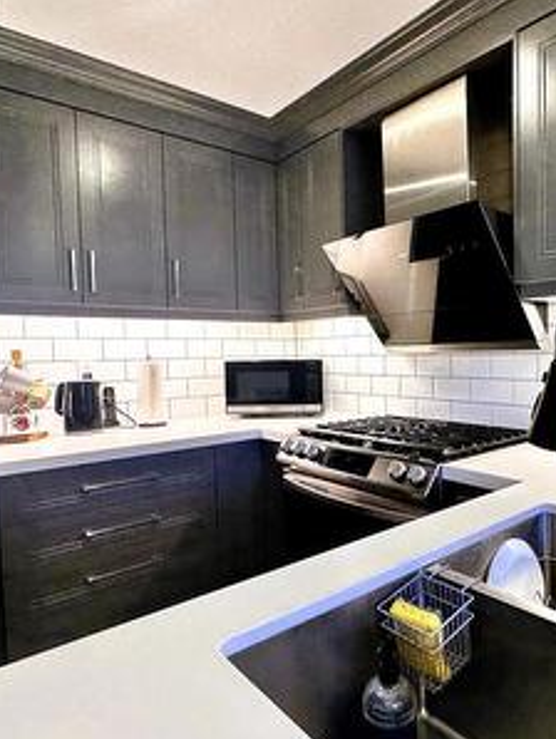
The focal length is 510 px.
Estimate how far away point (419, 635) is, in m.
0.659
